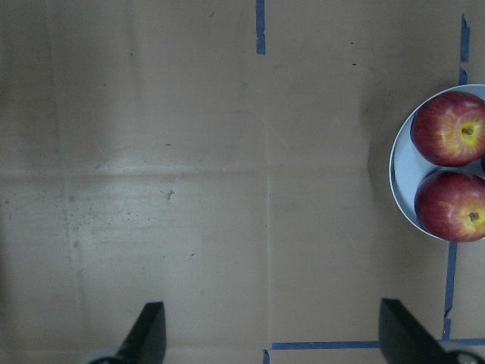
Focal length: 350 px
Query: Lateral offset direction of the plate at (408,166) relative to the TCP: left or right?
Result: right
Query: Which way should you move, and how far in each direction, so you point directly at the apple at (449,123), in mm? Digits only. Positive means left and down.
Result: -188, -97
Query: What is the depth gap between the gripper fingertips and the apple at (449,123), along the approach direction only, in mm? Digits only.
Result: 198
Query: Would the plate remain out ahead of the end effector after it moves 200 millimeters forward? Answer yes or no.
Result: yes
Query: What's the vertical misalignment between the gripper heading and the plate, seen in the wrist cam, in mm? Digits only. Positive means down.
Result: -51
